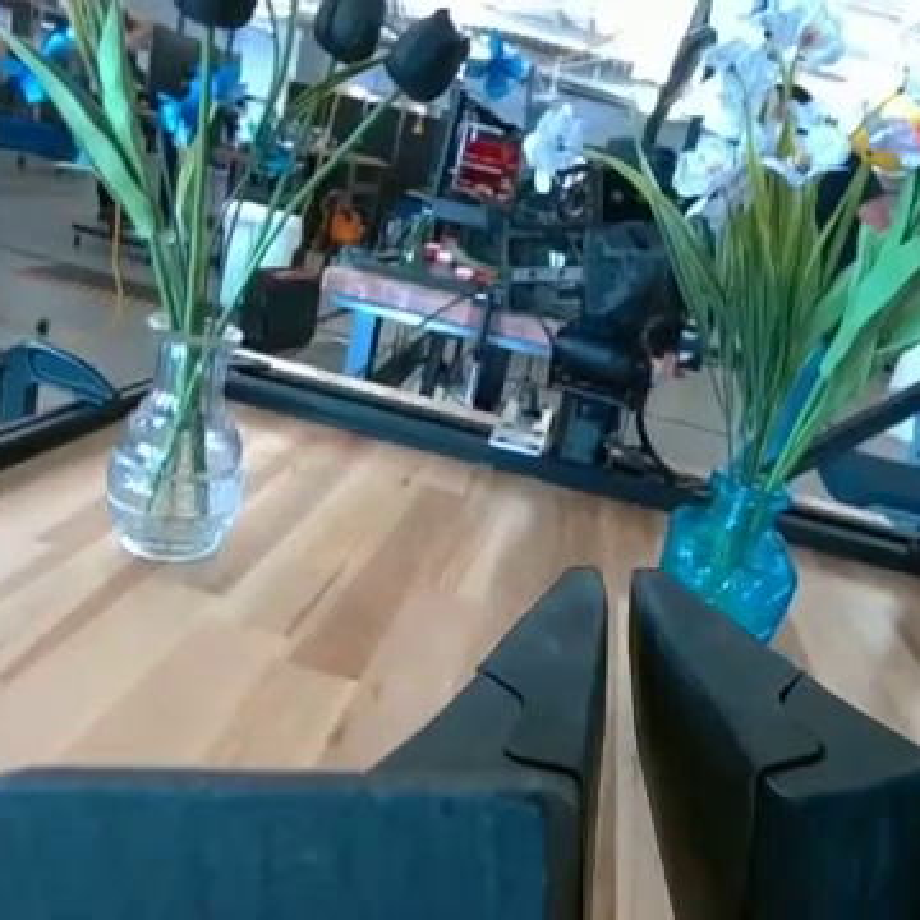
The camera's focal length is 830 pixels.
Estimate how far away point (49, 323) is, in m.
3.739
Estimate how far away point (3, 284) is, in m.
4.116
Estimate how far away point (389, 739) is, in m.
0.375
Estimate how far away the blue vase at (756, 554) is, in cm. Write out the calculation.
Real span ≈ 7.0 cm
Opposite edges: (691, 506), (796, 583)
Span in pixels = √((796 - 691)² + (583 - 506)²) = 130 px
Depth = focal length · real span / span in pixels = 830 · 7.0 / 130 = 44.7 cm
